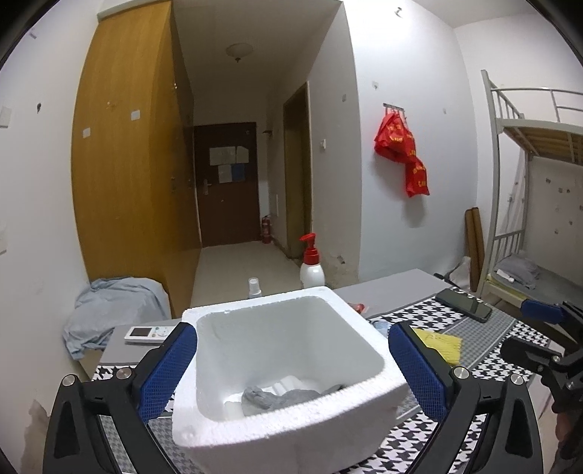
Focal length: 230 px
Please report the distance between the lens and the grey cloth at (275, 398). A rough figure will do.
24 cm
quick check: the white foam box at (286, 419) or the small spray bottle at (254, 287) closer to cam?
the white foam box
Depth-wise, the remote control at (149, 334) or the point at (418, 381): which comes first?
the point at (418, 381)
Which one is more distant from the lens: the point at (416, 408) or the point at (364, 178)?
the point at (364, 178)
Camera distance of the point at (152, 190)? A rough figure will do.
117 cm
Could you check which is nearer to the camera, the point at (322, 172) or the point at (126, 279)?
the point at (126, 279)
